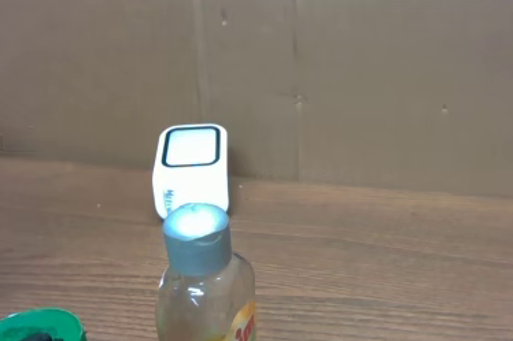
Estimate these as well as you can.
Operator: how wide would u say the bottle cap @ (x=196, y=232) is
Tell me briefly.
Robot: Measured across, the bottle cap @ (x=196, y=232) comes to 3.0 centimeters.
